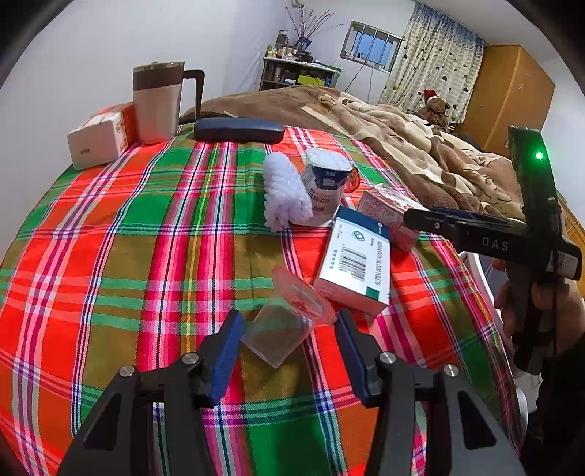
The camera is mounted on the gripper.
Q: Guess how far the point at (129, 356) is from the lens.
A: Approx. 4.0 inches
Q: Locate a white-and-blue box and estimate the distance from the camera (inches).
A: (357, 263), 6.4 inches
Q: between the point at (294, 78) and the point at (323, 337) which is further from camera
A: The point at (294, 78)
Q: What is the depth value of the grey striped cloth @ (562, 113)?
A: I can't tell, because I don't see any grey striped cloth.
